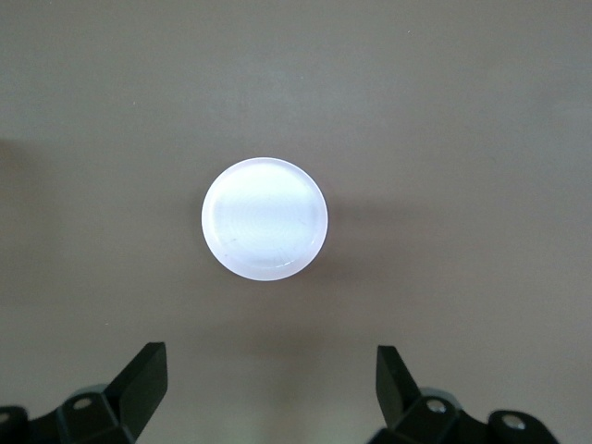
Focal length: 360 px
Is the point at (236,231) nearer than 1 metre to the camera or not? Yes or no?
yes
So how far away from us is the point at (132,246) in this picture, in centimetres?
54.8 centimetres
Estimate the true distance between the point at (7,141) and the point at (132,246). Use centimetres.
22.9 centimetres
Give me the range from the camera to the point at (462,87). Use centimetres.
50.5 centimetres
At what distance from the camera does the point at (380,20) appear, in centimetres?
48.4 centimetres
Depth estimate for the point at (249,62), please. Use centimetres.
49.3 centimetres
